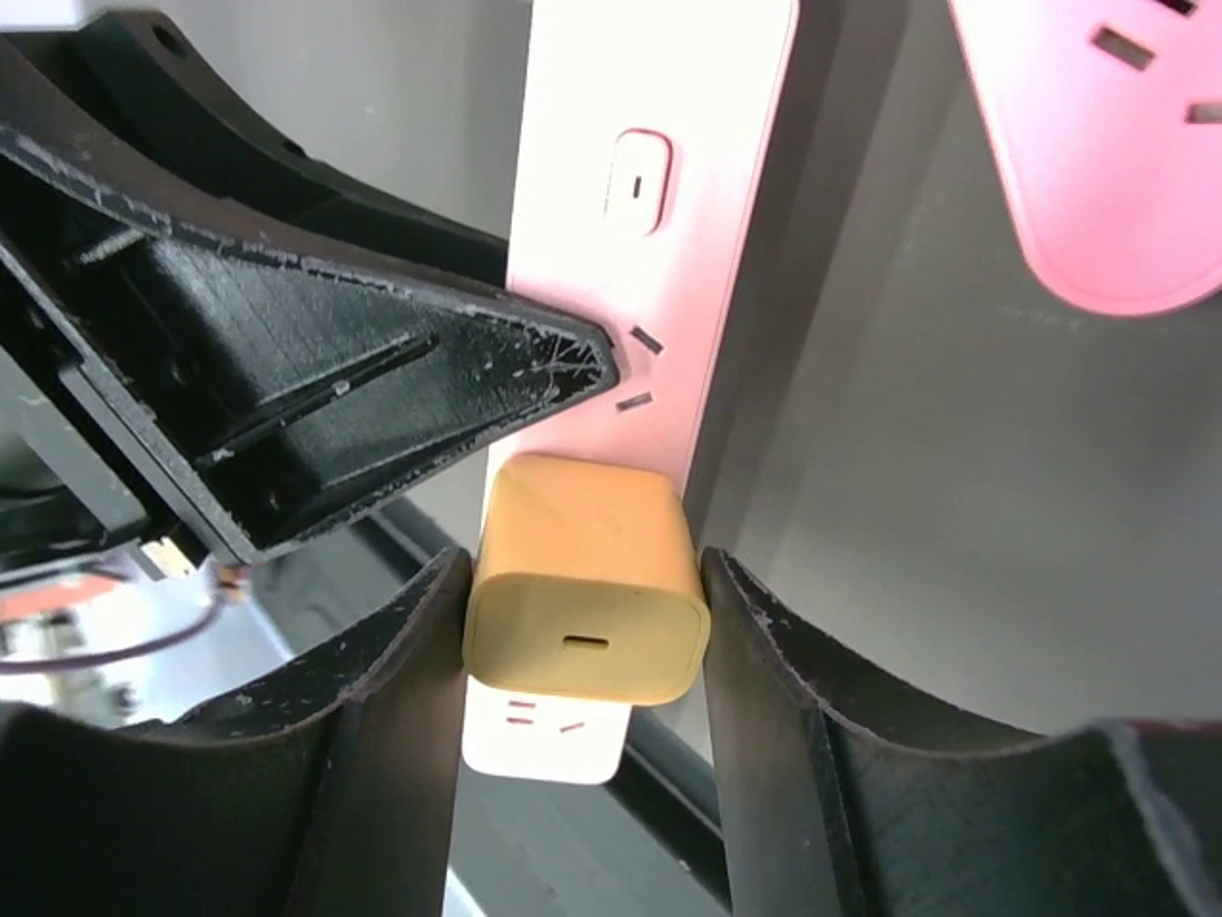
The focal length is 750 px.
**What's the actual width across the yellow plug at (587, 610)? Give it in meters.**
0.038 m

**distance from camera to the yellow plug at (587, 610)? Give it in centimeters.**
12.5 cm

